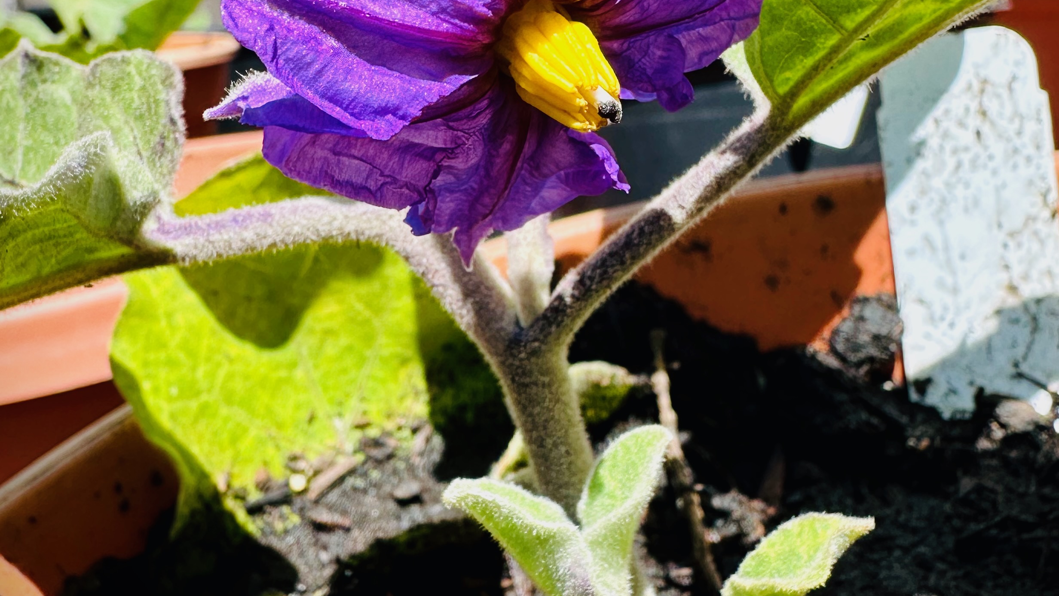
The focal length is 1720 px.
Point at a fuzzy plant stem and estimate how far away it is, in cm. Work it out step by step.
Position in the image: (658, 227)
Edge pixels: (522, 344), (785, 116)
Size in the image = sqrt((785 - 522)**2 + (344 - 116)**2) = 348 px
True size ~ 3.3 cm
Distance from the camera = focal length * true size / size in the image = 1720 * 3.3 / 348 = 16.3 cm
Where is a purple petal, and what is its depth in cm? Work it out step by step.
Position in the image: (458, 165)
Edge pixels: (267, 158), (618, 168)
Size in the image = sqrt((618 - 267)**2 + (168 - 158)**2) = 351 px
True size ~ 2.9 cm
Distance from the camera = focal length * true size / size in the image = 1720 * 2.9 / 351 = 14.2 cm
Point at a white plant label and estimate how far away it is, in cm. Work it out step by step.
Position in the image: (975, 222)
Edge pixels: (956, 33), (995, 391)
Size in the image = sqrt((995 - 956)**2 + (391 - 33)**2) = 360 px
True size ~ 4.7 cm
Distance from the camera = focal length * true size / size in the image = 1720 * 4.7 / 360 = 22.5 cm
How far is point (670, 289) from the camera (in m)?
0.233
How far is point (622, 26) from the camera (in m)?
0.146
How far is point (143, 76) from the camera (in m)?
0.173
